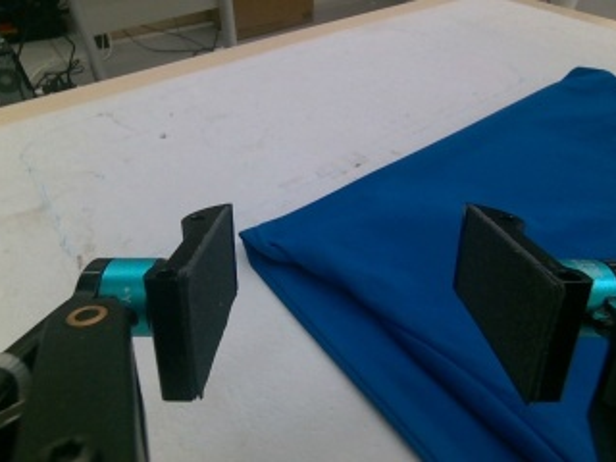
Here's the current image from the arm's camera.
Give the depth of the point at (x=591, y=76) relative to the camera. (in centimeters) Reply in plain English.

From the lens, the point at (x=591, y=76) is about 35.7 centimetres away.

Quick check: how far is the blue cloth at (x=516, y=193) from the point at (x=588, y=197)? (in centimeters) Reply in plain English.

Straight-line distance, the blue cloth at (x=516, y=193) to the point at (x=588, y=197): 4.6 centimetres.

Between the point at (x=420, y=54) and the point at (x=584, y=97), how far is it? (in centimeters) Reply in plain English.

The point at (x=584, y=97) and the point at (x=420, y=54) sit about 16.0 centimetres from each other.

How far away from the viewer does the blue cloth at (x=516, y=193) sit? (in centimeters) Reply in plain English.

Measured from the camera, the blue cloth at (x=516, y=193) is 26.2 centimetres away.

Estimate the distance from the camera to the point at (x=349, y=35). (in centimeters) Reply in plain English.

The camera's distance to the point at (x=349, y=35) comes out to 46.9 centimetres.

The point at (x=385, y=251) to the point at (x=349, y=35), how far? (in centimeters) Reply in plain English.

Going straight from the point at (x=385, y=251) to the point at (x=349, y=35) covers 33.4 centimetres.

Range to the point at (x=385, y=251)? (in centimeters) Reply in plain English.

Measured from the camera, the point at (x=385, y=251) is 22.7 centimetres away.

